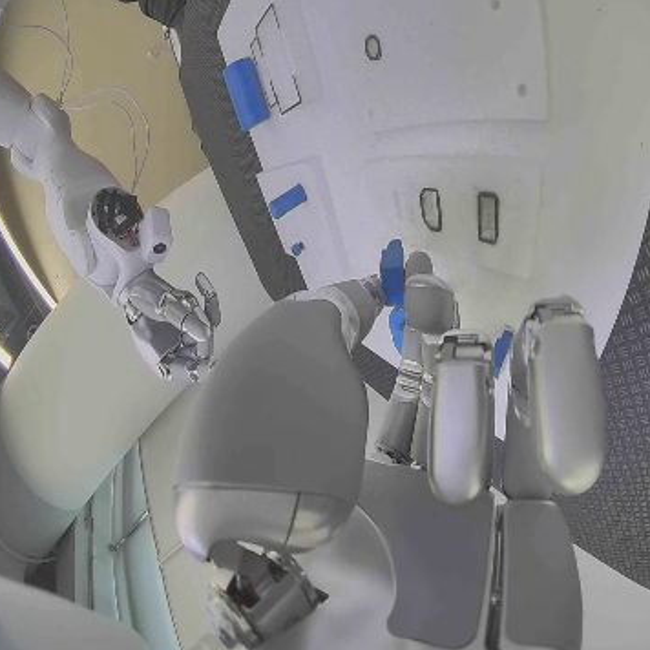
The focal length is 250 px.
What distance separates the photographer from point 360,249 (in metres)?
0.215

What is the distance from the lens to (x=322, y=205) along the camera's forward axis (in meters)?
0.229

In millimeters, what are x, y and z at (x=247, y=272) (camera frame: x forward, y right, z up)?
(1369, -441, 232)

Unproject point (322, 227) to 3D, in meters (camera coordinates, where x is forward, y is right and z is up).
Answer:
(0.248, -0.004, 0.080)

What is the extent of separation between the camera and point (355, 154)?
163 mm

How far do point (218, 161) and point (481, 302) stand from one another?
1.814 ft

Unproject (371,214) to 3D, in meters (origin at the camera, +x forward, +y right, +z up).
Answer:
(0.181, 0.034, 0.068)

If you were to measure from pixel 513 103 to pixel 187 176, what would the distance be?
128.5 centimetres

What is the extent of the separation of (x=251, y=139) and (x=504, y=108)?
321 millimetres

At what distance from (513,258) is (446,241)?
0.043m

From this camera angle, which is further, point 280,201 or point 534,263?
point 280,201

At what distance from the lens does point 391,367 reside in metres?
0.295

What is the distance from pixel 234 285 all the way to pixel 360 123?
51.99 inches

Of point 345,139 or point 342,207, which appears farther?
point 342,207

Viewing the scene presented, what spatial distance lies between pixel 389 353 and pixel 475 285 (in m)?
0.158

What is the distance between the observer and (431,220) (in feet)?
0.445

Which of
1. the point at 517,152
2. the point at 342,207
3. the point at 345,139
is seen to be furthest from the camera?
the point at 342,207

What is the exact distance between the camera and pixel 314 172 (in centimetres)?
21.3

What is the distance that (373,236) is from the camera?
7.54 inches

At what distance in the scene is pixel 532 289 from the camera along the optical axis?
0.330 feet

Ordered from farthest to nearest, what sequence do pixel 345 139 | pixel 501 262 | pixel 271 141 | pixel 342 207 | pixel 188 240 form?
pixel 188 240
pixel 271 141
pixel 342 207
pixel 345 139
pixel 501 262

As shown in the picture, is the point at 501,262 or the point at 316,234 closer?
the point at 501,262

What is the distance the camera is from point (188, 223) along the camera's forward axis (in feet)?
3.658
